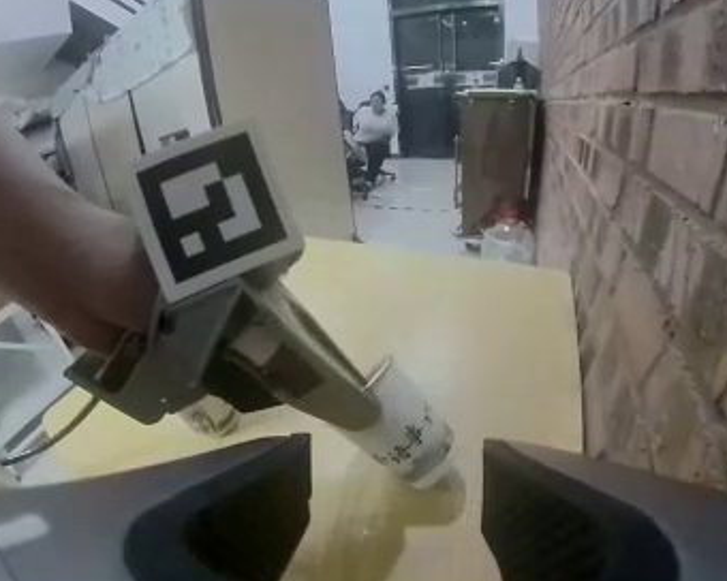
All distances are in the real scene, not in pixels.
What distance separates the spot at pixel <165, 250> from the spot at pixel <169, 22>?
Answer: 1976 millimeters
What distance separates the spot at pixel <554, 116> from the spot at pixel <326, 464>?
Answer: 1290 millimeters
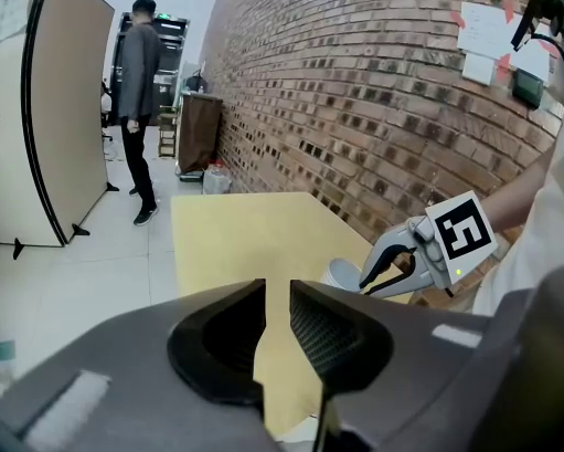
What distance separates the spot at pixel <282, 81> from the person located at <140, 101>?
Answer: 958 millimeters
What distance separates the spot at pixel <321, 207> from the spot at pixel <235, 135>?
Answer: 1221 millimeters
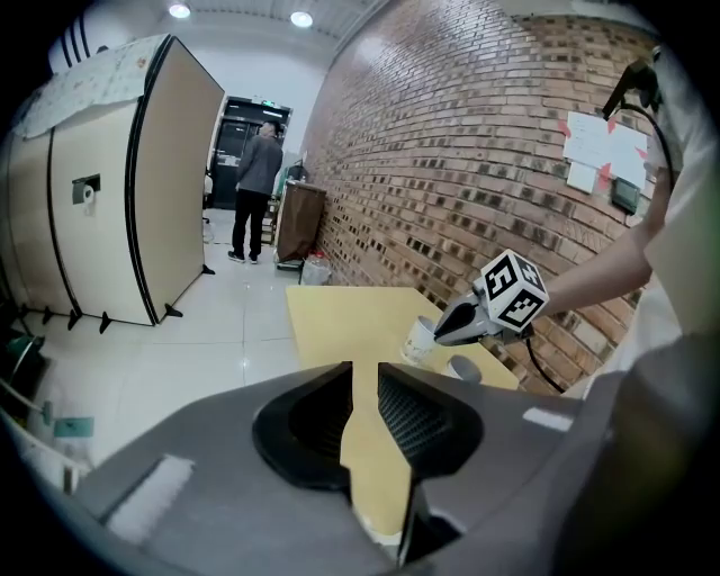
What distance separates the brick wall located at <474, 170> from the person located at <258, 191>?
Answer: 1987 millimeters
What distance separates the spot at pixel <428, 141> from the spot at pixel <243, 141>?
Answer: 5241 millimeters
